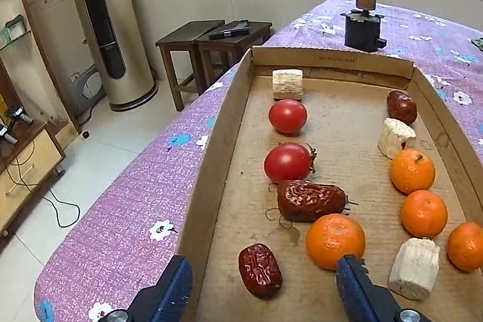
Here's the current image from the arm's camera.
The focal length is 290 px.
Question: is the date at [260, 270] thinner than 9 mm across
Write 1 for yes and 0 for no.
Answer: 0

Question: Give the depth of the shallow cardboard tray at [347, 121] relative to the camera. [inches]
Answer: 10.4

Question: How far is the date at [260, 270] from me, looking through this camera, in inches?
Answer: 5.8

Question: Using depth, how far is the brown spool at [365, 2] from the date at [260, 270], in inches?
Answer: 16.6

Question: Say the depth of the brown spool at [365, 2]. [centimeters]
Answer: 35.8

